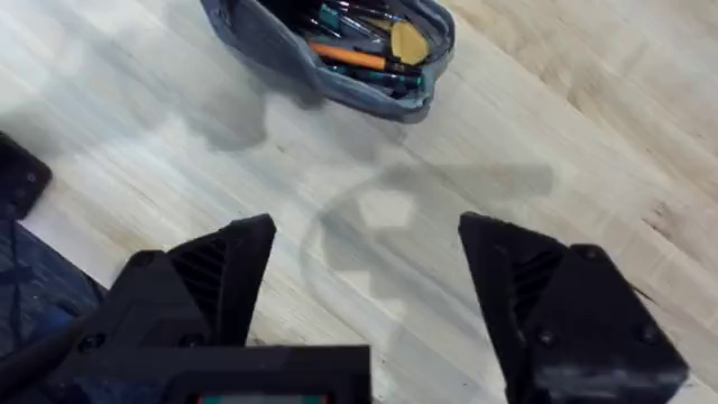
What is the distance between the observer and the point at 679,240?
412 mm

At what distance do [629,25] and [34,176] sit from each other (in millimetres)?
618

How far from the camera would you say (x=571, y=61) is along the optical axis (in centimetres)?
40.1

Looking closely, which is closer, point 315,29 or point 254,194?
point 315,29

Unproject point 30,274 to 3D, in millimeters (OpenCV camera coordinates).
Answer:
(-1105, 259, 1358)

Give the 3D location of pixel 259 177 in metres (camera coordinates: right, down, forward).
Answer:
(-0.109, -0.019, 0.427)

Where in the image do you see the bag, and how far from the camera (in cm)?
[270, 46], 35.4 cm

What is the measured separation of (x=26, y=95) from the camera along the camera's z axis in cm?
43.0

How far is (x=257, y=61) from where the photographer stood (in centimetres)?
40.4

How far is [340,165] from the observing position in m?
0.422

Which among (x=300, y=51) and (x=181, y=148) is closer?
(x=300, y=51)

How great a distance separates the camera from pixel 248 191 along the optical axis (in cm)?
42.9

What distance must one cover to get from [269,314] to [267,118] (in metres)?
0.208

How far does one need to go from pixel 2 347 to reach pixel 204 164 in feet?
5.024

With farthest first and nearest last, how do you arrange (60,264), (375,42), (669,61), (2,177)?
(60,264), (2,177), (669,61), (375,42)

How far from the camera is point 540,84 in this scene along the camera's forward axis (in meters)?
0.404

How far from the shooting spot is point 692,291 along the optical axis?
1.364 ft

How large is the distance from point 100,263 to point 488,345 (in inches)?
16.74
